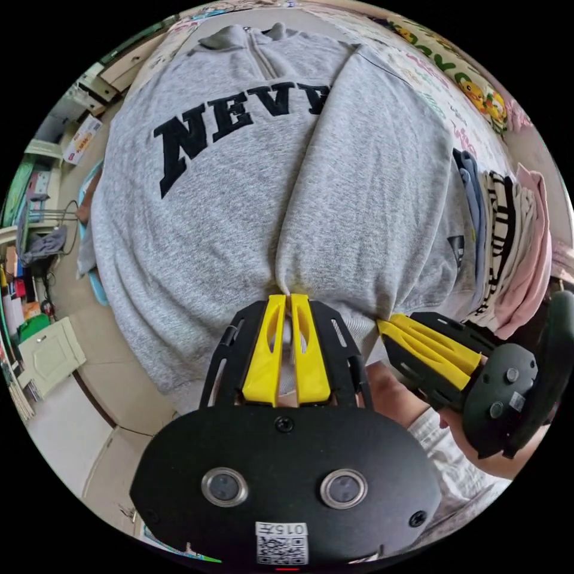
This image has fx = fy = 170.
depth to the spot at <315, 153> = 16 cm
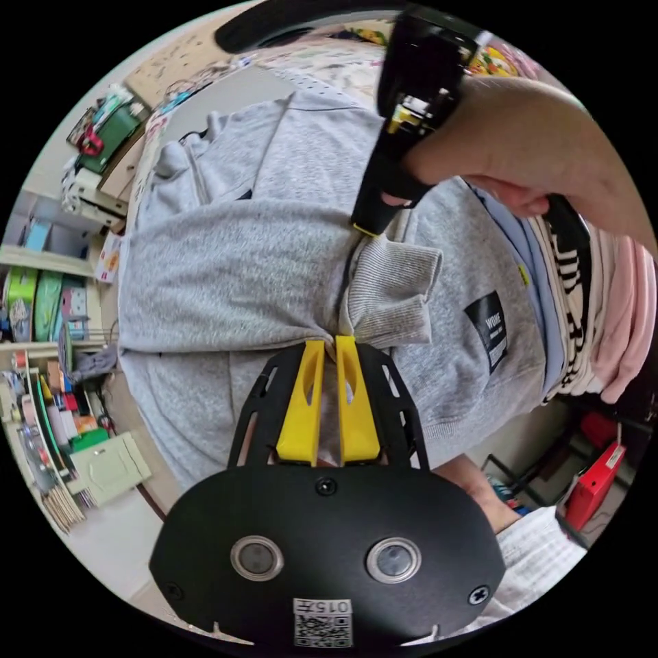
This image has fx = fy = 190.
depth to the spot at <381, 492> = 4 cm
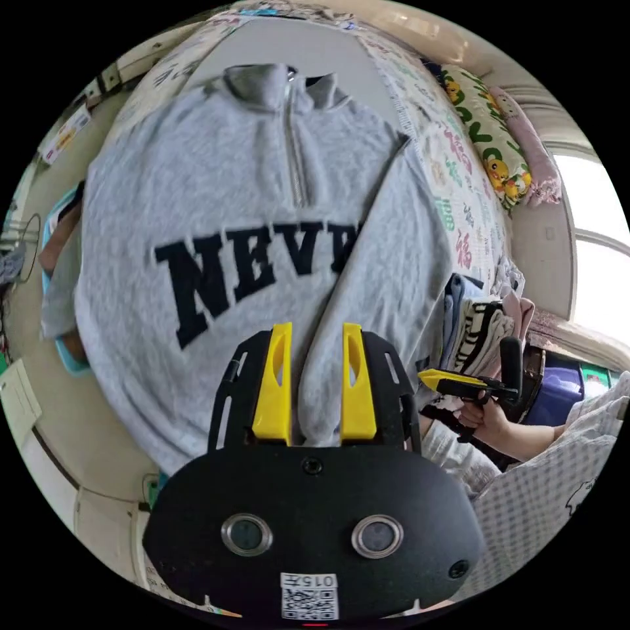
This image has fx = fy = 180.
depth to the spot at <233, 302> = 20 cm
